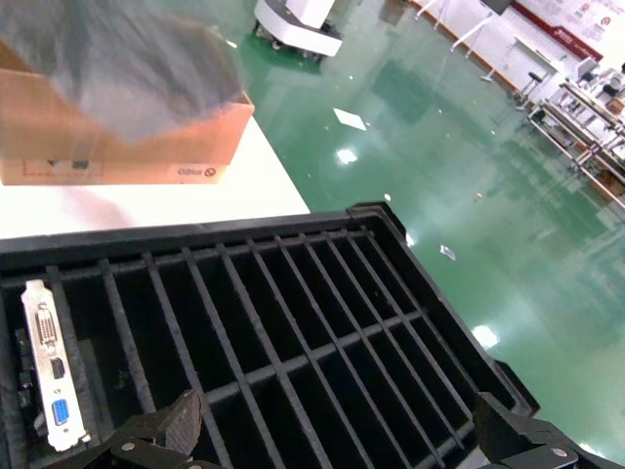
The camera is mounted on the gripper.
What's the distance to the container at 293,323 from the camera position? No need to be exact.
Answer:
40 centimetres
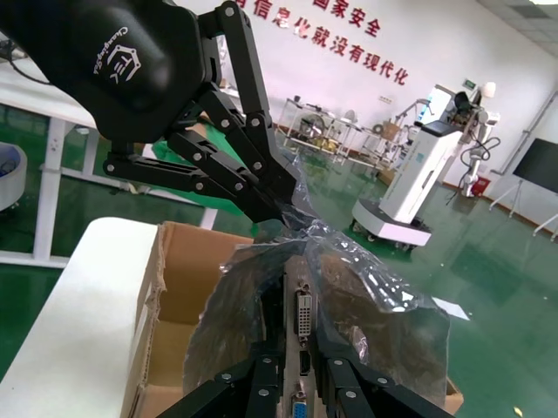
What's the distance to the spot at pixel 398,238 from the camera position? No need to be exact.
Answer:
313 centimetres
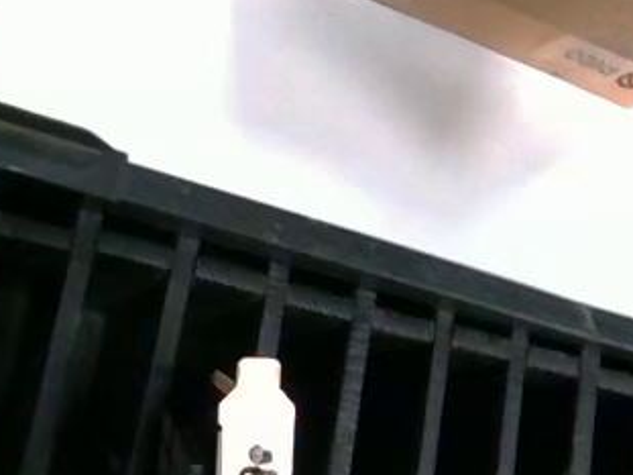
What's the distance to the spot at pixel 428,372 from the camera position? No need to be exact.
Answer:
35 centimetres
